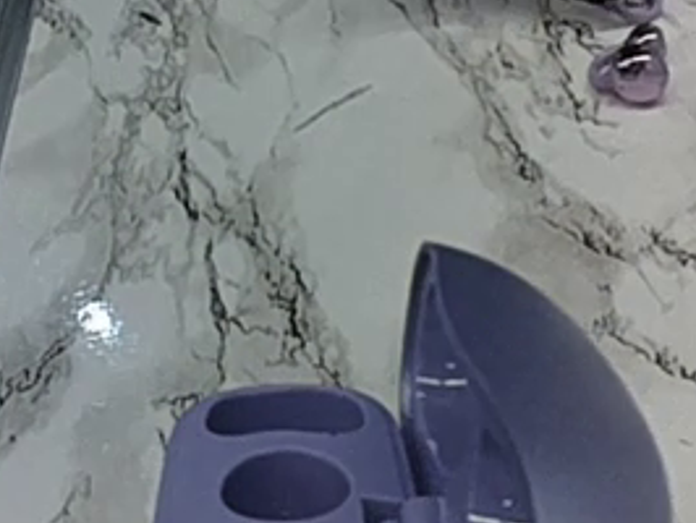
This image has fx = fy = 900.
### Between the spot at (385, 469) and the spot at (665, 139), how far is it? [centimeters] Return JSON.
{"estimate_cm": 18.9}

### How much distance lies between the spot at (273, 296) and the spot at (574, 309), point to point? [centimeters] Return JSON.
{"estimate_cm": 8.2}

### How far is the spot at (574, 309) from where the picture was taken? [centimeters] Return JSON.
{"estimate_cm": 22.8}

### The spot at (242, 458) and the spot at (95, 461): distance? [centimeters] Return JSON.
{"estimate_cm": 14.8}

